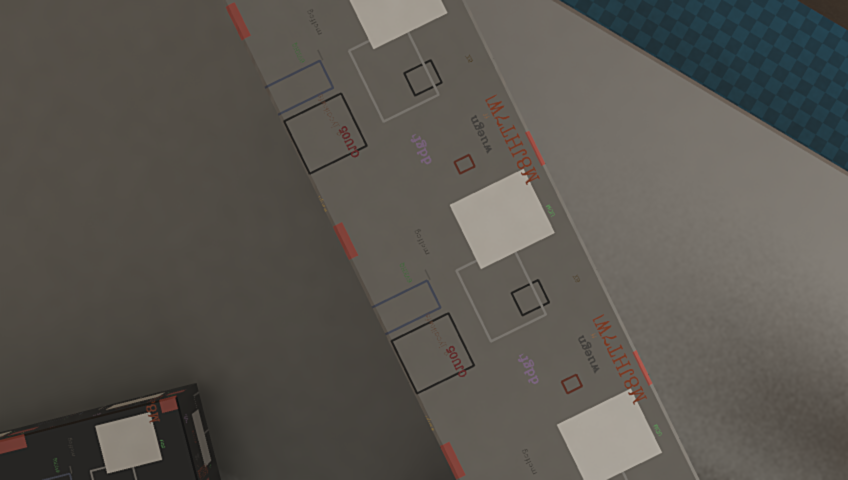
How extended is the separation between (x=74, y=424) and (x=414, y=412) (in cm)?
14.3

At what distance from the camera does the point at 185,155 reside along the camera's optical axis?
712mm

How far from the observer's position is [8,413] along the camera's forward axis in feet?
2.336

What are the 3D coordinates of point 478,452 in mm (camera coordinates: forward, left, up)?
(408, -13, -51)

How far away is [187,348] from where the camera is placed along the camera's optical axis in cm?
71.2

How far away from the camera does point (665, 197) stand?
71.2cm

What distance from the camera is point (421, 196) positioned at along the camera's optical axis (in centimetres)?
40.8

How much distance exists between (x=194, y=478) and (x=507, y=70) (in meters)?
0.213

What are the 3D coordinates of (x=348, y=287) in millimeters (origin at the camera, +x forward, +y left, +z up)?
(712, 32, -20)

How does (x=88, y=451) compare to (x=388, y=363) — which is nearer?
(x=88, y=451)

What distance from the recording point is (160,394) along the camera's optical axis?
69.1 cm

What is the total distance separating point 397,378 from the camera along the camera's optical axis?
0.712 meters

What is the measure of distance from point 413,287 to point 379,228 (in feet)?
0.054

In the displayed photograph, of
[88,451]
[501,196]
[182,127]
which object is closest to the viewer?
[501,196]

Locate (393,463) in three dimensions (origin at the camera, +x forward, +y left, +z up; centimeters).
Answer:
(71.2, 1.3, -9.4)

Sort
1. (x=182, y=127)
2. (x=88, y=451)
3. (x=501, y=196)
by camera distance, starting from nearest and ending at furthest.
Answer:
(x=501, y=196), (x=88, y=451), (x=182, y=127)

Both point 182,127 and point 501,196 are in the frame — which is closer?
point 501,196

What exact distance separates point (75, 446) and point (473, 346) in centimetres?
29.2

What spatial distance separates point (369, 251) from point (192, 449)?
27.5 cm

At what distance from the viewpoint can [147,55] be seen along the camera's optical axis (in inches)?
28.01

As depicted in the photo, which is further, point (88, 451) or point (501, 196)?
point (88, 451)

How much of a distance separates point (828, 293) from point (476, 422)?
34.3 cm

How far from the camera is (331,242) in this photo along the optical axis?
2.335 feet
